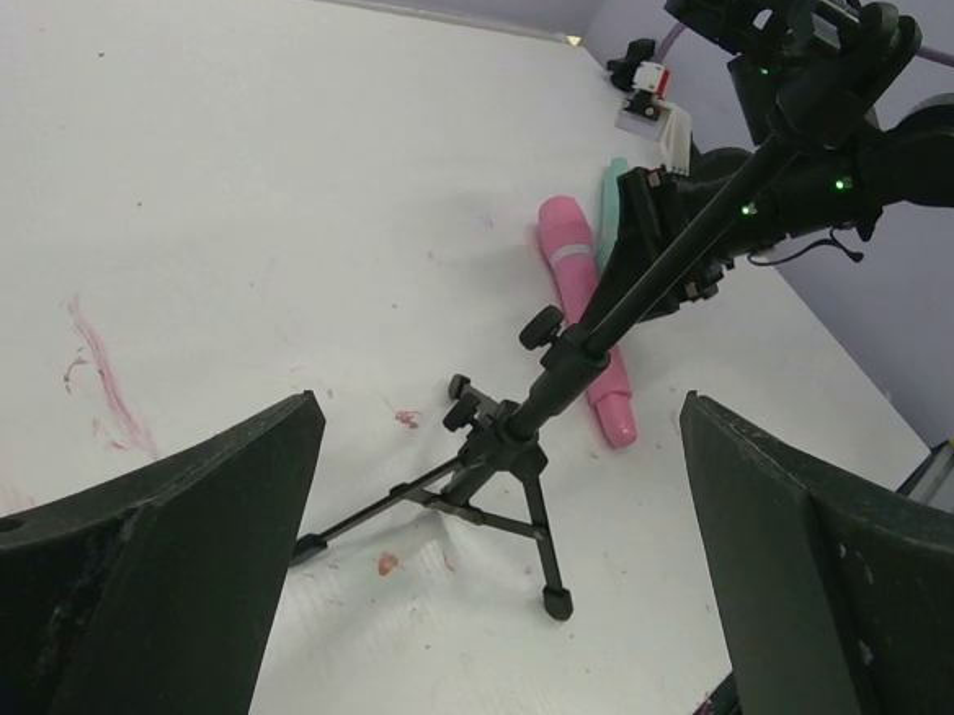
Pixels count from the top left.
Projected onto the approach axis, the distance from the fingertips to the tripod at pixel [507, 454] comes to 69 mm.
